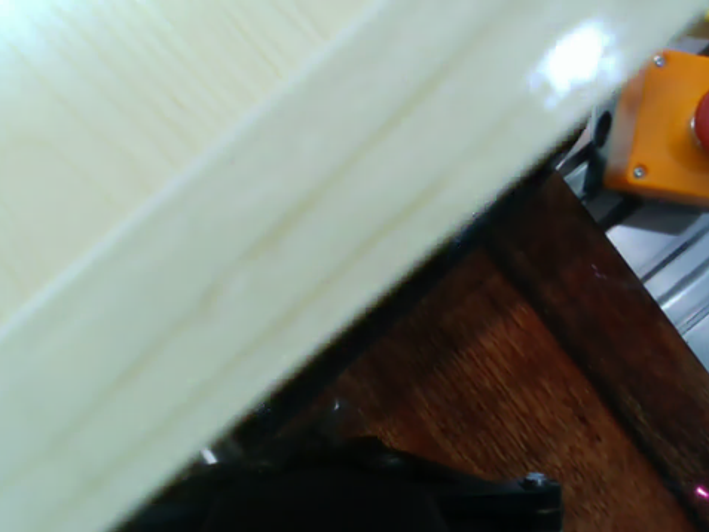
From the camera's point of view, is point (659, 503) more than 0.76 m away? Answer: No
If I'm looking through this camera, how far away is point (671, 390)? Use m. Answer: 0.419 m
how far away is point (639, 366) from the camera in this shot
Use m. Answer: 0.418 m
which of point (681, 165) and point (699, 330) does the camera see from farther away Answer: Point (699, 330)
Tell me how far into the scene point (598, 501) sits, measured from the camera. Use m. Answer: 0.419 m
